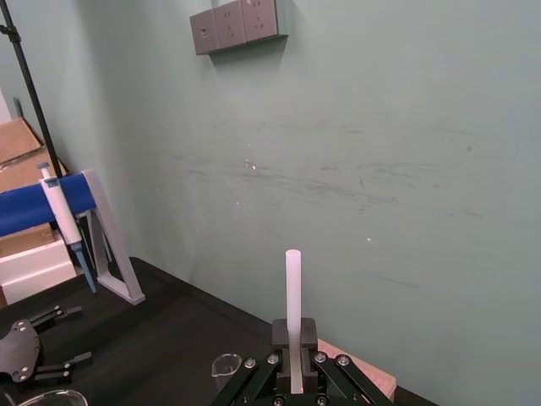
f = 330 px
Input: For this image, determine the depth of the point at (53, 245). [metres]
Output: The point at (53, 245) sits about 1.551 metres away.
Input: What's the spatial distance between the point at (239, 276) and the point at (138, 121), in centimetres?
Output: 64.3 centimetres or so.
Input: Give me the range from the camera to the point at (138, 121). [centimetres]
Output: Maybe 115.9 centimetres.
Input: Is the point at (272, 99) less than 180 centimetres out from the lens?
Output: yes
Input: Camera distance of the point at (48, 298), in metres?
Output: Close to 0.722 metres.
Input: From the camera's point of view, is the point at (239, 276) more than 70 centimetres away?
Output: yes
